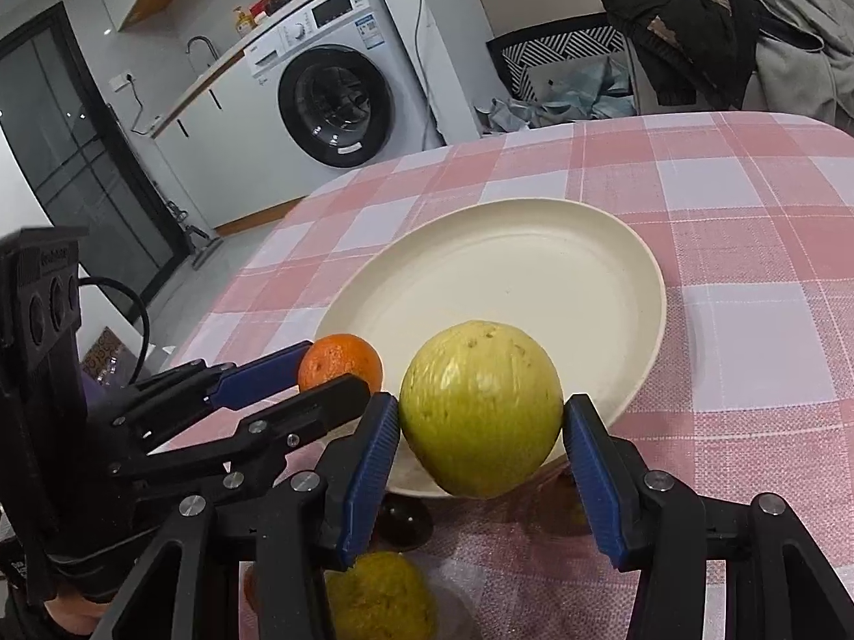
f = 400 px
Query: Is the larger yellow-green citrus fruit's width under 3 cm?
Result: Nope.
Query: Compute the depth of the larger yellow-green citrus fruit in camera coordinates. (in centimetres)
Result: 10.2 cm.
